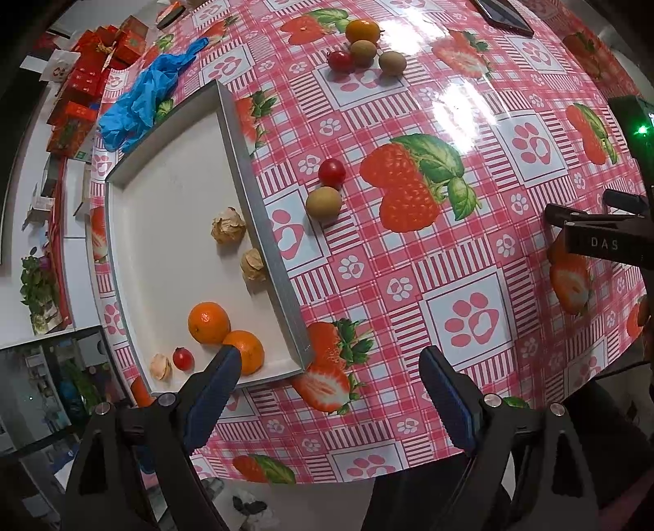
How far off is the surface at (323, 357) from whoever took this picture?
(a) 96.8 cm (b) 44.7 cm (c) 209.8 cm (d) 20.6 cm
d
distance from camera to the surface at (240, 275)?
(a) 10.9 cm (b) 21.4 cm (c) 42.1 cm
b
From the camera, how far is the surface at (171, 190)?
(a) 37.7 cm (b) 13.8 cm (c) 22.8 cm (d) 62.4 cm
c
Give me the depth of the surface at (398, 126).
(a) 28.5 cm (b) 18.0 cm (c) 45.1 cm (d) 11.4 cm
b
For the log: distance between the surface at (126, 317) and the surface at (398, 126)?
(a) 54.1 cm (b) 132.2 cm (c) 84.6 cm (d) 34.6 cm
d
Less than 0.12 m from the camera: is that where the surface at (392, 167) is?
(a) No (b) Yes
a
